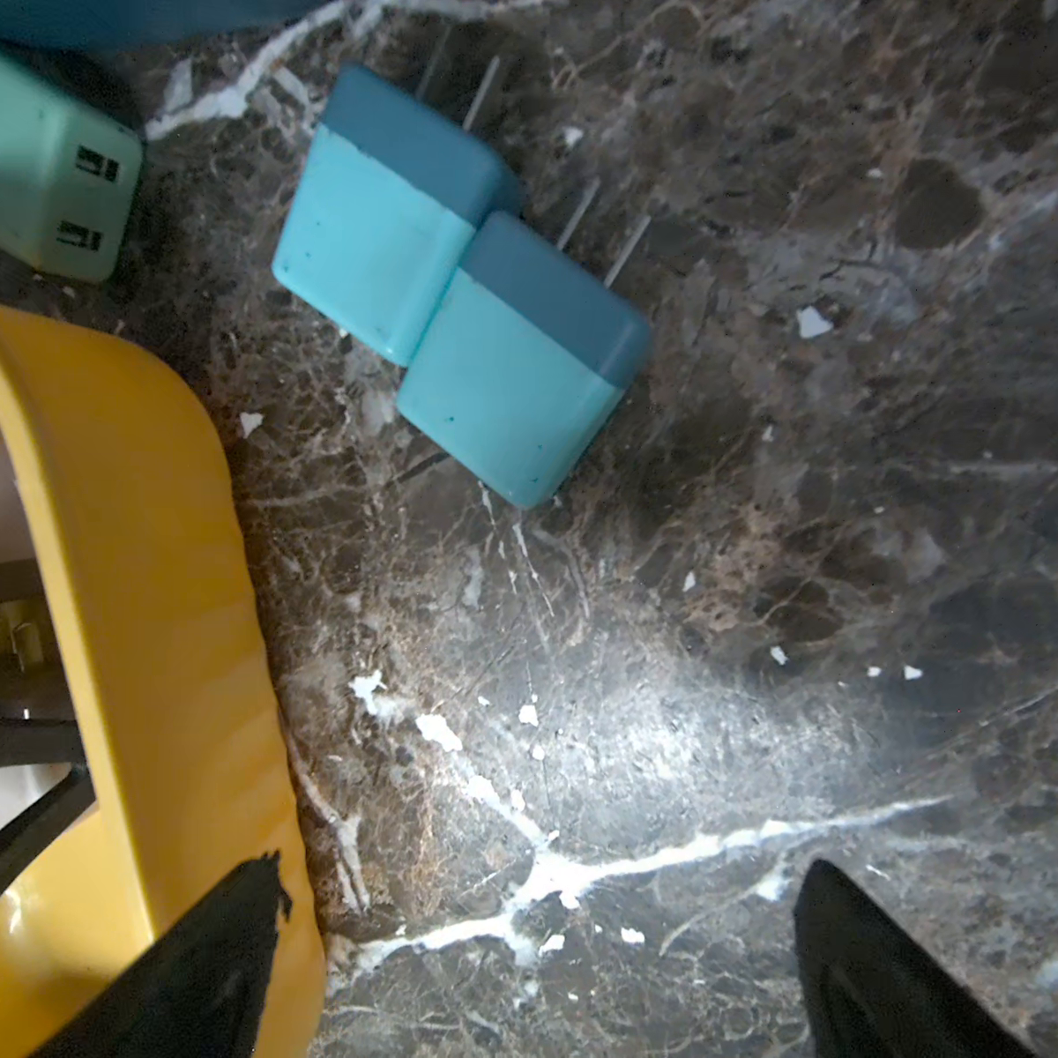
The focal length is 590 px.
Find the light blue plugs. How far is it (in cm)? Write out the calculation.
Location: (376, 241)
Edges: (319, 125), (474, 236)
Size in the image = √((474 − 319)² + (236 − 125)²) = 191 px
Physical size ≈ 4.0 cm
Depth = focal length × physical size ÷ size in the image = 590 × 4.0 ÷ 191 = 12.4 cm
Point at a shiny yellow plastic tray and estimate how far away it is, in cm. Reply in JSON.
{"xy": [122, 512], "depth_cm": 11.9}
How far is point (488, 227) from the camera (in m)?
0.122
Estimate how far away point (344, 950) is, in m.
0.196
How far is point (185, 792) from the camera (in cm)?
12.8
